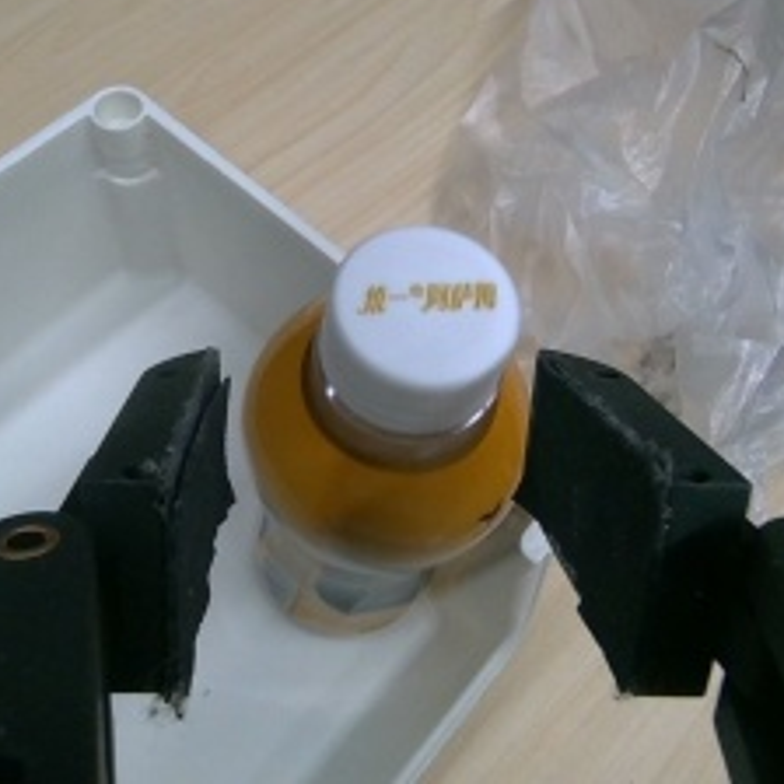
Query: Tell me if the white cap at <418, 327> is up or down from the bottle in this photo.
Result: Up.
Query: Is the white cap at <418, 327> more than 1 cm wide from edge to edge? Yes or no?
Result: Yes.
